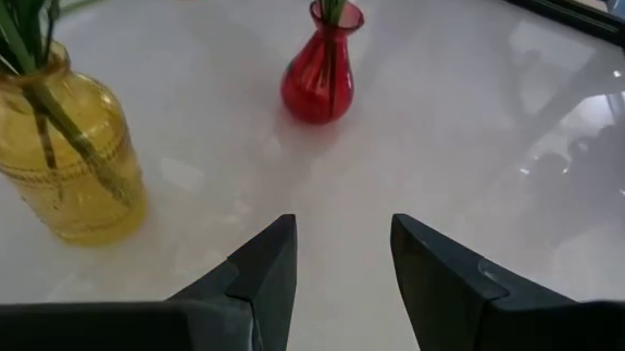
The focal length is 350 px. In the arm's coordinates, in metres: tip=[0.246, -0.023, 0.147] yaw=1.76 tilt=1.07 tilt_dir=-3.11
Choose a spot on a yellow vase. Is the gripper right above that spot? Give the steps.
Yellow vase: at (59, 151)
Spot straight below the gripper: (267, 349)
Offset right in the image ≈ -0.122 m
Offset up in the image ≈ 0.062 m
Image right, in the arm's axes = (cos(yaw), sin(yaw)) = (cos(1.76), sin(1.76)) = (-0.188, 0.982)
Image up, in the arm's axes = (-sin(yaw), cos(yaw)) = (-0.982, -0.188)
Move = offset right · image right + offset up · image up = -0.122 · (-0.188, 0.982) + 0.062 · (-0.982, -0.188) = (-0.038, -0.131) m
New position = tip + move = (0.246, -0.023) + (-0.038, -0.131) = (0.208, -0.154) m
Length of the move = √((-0.038)² + (-0.131)²) = 0.136 m
Lined up (within 0.02 m)? 0.136 ≥ 0.02, so no
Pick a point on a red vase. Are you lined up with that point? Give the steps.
Red vase: at (321, 63)
Spot straight below the gripper: (267, 349)
Offset right in the image ≈ 0.017 m
Offset up in the image ≈ 0.206 m
Image right, in the arm's axes = (cos(yaw), sin(yaw)) = (cos(1.76), sin(1.76)) = (-0.188, 0.982)
Image up, in the arm's axes = (-sin(yaw), cos(yaw)) = (-0.982, -0.188)
Move = offset right · image right + offset up · image up = 0.017 · (-0.188, 0.982) + 0.206 · (-0.982, -0.188) = (-0.205, -0.022) m
New position = tip + move = (0.246, -0.023) + (-0.205, -0.022) = (0.041, -0.045) m
Length of the move = √((-0.205)² + (-0.022)²) = 0.206 m
Lined up (within 0.02 m)? 0.206 ≥ 0.02, so no
